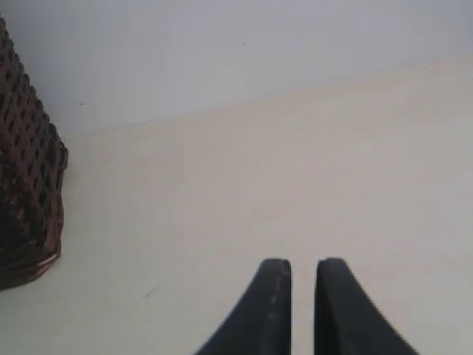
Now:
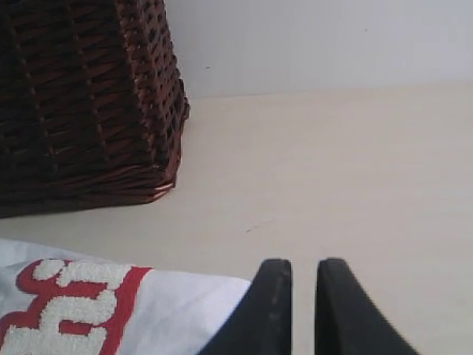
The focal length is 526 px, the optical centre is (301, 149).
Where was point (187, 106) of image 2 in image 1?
[65, 151]
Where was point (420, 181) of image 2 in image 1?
[316, 204]
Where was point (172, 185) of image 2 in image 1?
[57, 255]
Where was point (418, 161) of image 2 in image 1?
[314, 182]
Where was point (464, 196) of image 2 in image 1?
[360, 215]
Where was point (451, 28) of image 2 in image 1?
[328, 31]
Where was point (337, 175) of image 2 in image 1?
[234, 212]
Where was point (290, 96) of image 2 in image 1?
[178, 121]
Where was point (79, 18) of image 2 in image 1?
out of view
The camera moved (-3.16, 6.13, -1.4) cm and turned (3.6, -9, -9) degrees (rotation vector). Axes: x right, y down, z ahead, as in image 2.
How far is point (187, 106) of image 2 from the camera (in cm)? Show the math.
Match in image 1: (65, 151)
Lens distortion: small
With the camera's turn undone = (65, 151) rotated by (-3.6, 9, 9) degrees = (158, 154)
Disparity in y = 154 − 106 = 48 px
Pixels from centre = 154 − 149 = 5 px
Depth = (focal length × move down − pixels from centre × move ahead) / disparity = (526 × 6.13 − 5 × (-1.4)) / 48 = (3224.38 − (-7)) / 48 = 3231.38 / 48 = 67.3 cm
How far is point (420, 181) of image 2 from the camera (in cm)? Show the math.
Match in image 1: (316, 204)
Lens distortion: small
With the camera's turn undone = (316, 204) rotated by (-3.6, 9, 9) degrees = (388, 247)
Disparity in y = 247 − 181 = 66 px
Pixels from centre = 247 − 149 = 98 px
Depth = (focal length × move down − pixels from centre × move ahead) / disparity = (526 × 6.13 − 98 × (-1.4)) / 66 = (3224.38 − (-137.2)) / 66 = 3361.58 / 66 = 50.9 cm
